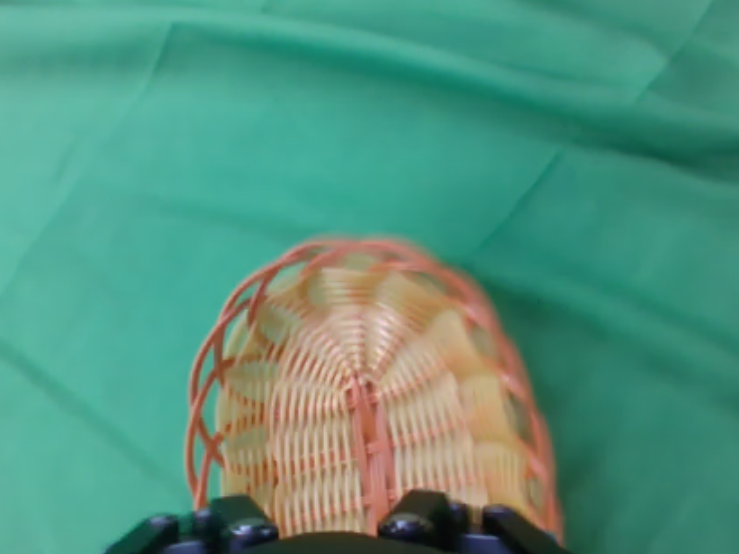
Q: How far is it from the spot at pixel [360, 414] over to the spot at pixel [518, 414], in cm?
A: 6.7
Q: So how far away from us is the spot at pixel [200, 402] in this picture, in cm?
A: 35.8
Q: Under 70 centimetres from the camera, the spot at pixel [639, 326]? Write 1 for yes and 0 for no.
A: 1
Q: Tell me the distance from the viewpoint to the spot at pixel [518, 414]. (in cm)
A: 34.8
